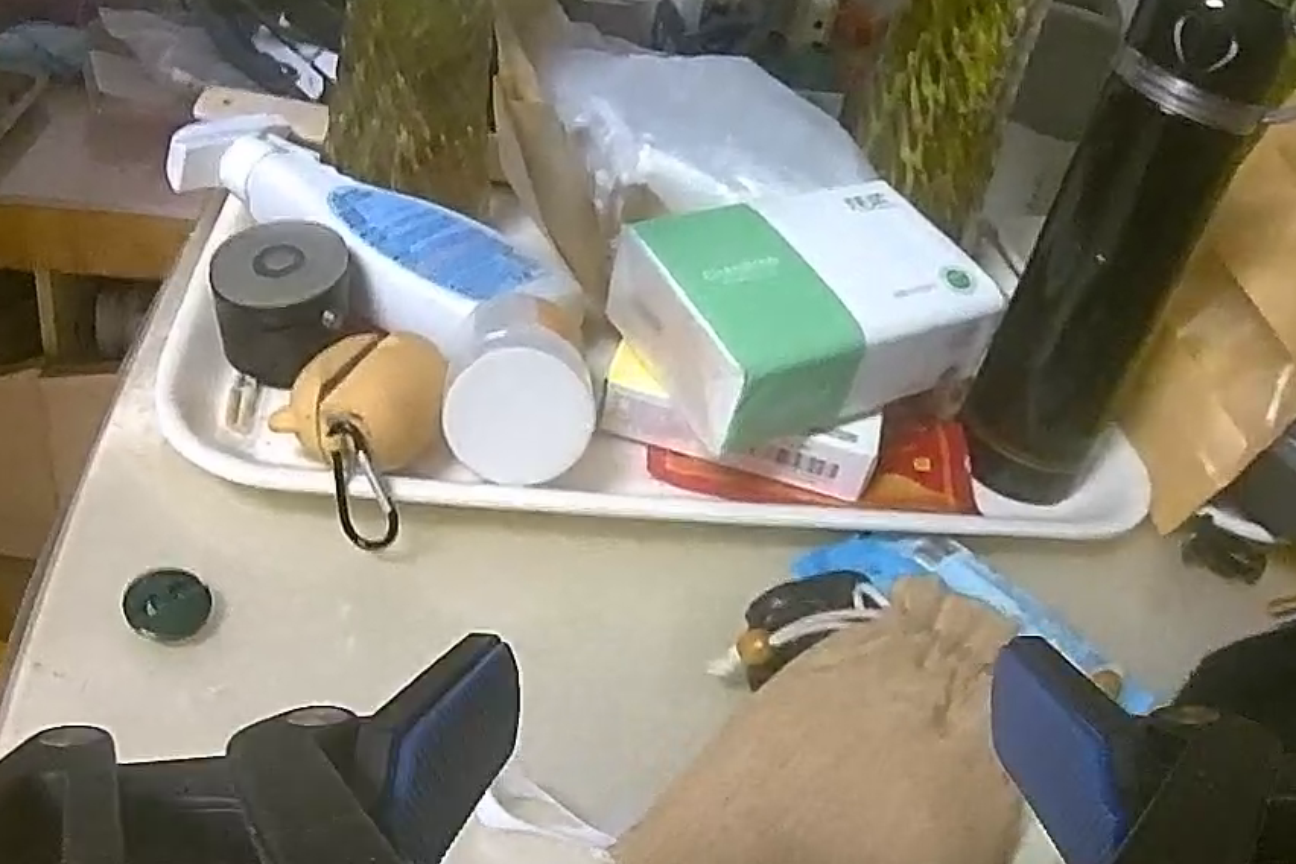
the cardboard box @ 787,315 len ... 140 mm.
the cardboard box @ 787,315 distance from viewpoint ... 410 mm.
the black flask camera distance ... 398 mm.
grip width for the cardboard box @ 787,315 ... 96 mm.
